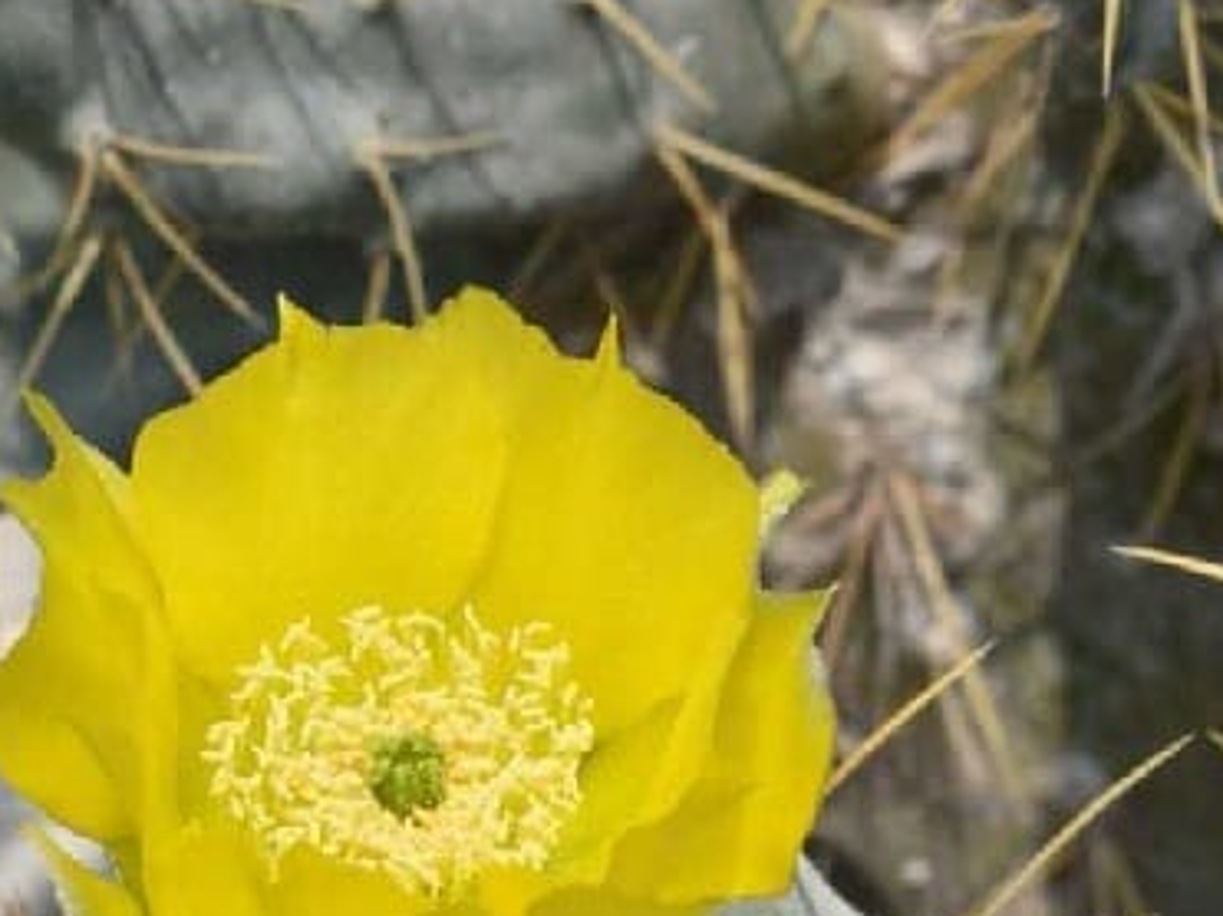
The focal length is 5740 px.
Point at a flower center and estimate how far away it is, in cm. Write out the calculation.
Position in the image: (407, 746)
Opposite edges: (206, 746), (595, 739)
Size in pixels = √((595 - 206)² + (746 - 739)²) = 389 px
True size ≈ 3.6 cm
Depth = focal length · true size / size in pixels = 5740 · 3.6 / 389 = 53.1 cm
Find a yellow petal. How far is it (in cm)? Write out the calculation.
Position in the image: (84, 657)
Opposite edges: (51, 413), (87, 831)
Size in pixels = √((87 - 51)² + (831 - 413)²) = 420 px
True size ≈ 3.7 cm
Depth = focal length · true size / size in pixels = 5740 · 3.7 / 420 = 50.6 cm
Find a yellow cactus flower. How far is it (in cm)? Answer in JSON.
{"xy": [407, 703], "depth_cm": 53.6}
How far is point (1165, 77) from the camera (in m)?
0.67
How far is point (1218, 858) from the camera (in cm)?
72.4
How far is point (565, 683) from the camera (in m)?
0.54
